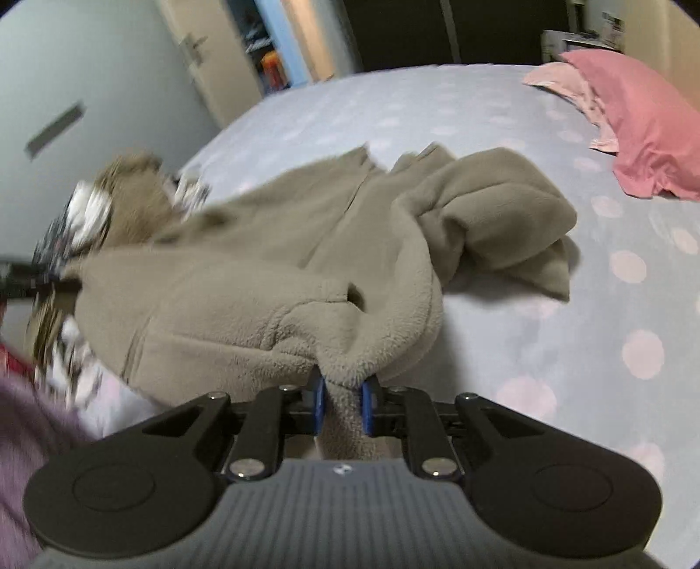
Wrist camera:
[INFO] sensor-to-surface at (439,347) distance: 36.2 cm
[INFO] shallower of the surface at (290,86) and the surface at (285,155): The surface at (285,155)
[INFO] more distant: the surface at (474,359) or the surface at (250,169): The surface at (250,169)
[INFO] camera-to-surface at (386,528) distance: 4.2 cm
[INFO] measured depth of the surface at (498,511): 4.3 cm
